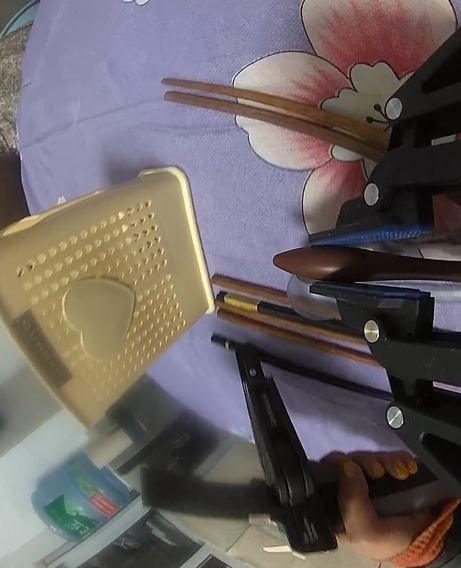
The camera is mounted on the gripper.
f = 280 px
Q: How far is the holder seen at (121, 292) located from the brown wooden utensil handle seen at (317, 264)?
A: About 12 centimetres.
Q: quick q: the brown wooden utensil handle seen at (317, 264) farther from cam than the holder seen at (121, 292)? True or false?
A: False.
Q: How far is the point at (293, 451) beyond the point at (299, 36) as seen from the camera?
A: About 3 centimetres.
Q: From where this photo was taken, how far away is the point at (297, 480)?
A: About 11 centimetres.
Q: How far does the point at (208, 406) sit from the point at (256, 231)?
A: About 33 centimetres.
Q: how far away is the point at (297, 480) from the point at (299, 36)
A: About 22 centimetres.
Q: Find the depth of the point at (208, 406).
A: About 42 centimetres.
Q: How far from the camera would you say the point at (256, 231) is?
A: About 18 centimetres.
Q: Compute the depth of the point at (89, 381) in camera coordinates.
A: About 16 centimetres.
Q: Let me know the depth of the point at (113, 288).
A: About 17 centimetres.
